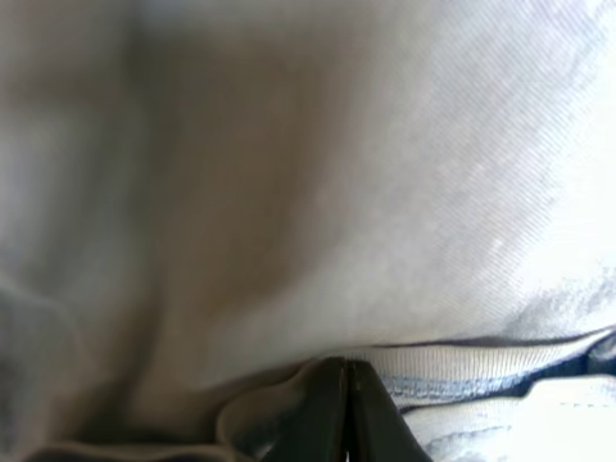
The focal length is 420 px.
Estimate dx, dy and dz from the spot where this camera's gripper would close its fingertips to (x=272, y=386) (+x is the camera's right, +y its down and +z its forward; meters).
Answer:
(-0.017, 0.003, 0.006)

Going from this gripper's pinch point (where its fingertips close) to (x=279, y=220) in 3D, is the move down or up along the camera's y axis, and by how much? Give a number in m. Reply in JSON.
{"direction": "up", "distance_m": 0.036}

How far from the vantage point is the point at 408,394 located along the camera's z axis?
4.01 inches

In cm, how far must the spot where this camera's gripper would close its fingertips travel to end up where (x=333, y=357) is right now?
0.6

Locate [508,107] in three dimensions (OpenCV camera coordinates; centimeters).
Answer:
(4.5, -2.8, 8.9)

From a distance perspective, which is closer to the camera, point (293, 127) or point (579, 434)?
point (293, 127)

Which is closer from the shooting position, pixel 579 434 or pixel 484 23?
pixel 484 23

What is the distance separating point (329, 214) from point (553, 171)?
55mm

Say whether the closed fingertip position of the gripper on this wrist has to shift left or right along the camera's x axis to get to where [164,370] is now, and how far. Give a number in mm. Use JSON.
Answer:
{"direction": "left", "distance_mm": 41}

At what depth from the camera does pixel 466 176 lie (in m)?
0.092

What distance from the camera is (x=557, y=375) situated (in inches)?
4.11

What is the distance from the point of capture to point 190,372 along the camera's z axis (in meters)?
0.098

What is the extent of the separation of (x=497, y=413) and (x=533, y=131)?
7.3 cm

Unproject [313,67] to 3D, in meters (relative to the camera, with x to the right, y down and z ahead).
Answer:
(0.001, -0.033, 0.085)

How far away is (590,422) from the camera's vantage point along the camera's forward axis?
10.9 centimetres

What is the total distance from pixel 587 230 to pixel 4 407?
0.141 metres

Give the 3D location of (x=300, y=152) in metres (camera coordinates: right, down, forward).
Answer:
(-0.001, -0.017, 0.089)

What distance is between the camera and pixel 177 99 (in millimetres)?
86

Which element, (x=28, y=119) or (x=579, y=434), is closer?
(x=28, y=119)

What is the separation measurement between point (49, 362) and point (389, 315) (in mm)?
76

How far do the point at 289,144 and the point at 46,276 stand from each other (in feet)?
0.191

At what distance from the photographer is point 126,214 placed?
0.092m

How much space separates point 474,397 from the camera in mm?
104

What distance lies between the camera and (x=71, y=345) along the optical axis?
96 mm

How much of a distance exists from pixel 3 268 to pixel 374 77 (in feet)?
0.281
